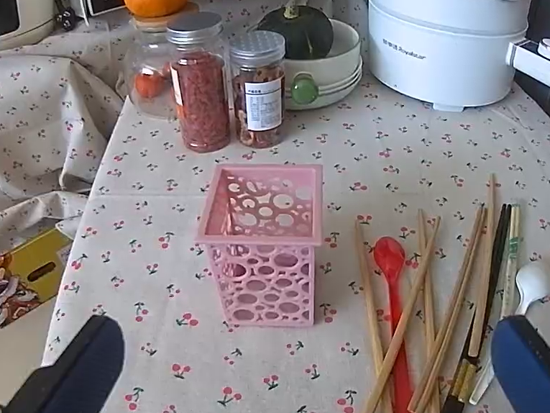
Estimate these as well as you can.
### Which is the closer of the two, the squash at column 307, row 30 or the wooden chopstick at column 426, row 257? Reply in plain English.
That's the wooden chopstick.

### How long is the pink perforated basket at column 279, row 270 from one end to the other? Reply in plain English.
I'd guess 11.9 cm.

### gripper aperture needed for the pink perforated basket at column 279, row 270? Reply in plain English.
6.8 cm, roughly.

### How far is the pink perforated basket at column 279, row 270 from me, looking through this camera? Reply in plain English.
That's 28.1 cm.

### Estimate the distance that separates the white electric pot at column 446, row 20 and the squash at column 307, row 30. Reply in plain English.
roughly 16.7 cm

